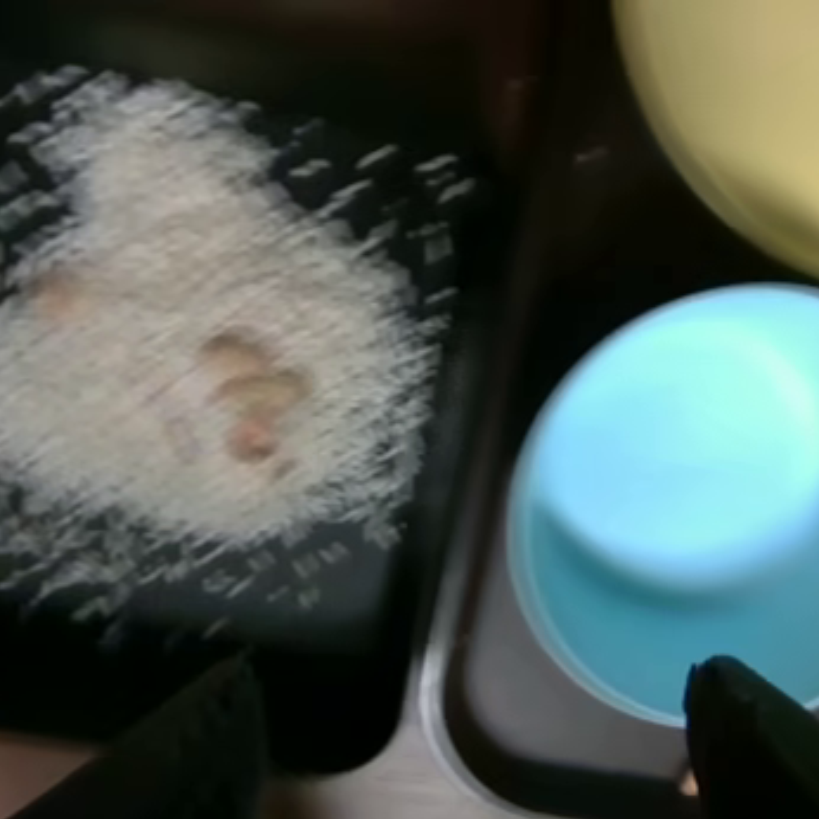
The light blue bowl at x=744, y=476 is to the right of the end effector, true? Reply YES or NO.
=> YES
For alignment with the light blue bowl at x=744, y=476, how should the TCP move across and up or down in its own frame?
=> right: 8.6 centimeters, down: 4.7 centimeters
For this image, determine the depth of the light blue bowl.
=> ~24.0 centimeters
